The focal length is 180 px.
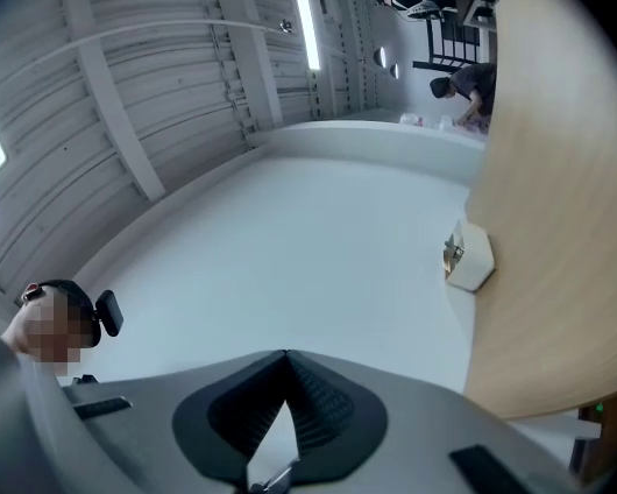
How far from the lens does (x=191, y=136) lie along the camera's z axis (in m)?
1.29

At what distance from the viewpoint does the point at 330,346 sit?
40.2 centimetres

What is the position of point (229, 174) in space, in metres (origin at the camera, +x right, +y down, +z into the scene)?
(-0.677, -0.655, 1.403)

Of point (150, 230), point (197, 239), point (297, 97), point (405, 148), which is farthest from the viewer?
point (297, 97)

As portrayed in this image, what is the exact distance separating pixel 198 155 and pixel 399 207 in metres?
1.76

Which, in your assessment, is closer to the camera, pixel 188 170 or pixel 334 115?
pixel 188 170

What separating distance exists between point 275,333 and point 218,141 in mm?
1932

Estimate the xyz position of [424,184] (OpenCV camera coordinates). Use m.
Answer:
(0.716, -0.387, 0.978)

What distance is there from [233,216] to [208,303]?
0.52m

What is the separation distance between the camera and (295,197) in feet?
3.14

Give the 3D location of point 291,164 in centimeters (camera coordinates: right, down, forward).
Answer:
(-12.7, -67.2, 136.9)

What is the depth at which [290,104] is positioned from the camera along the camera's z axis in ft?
7.42

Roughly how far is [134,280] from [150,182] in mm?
733

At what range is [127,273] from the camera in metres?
0.66

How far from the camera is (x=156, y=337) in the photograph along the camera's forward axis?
42.1cm

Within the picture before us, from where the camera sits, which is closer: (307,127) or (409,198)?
(409,198)

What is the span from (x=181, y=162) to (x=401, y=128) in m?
1.90

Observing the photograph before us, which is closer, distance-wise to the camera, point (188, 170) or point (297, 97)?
point (188, 170)

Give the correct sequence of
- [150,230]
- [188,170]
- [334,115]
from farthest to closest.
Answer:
[334,115], [188,170], [150,230]

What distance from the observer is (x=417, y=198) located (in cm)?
86.3

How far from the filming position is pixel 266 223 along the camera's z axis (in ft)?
2.64

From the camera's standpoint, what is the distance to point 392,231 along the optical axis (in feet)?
2.27

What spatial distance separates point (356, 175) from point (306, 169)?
1.224 ft
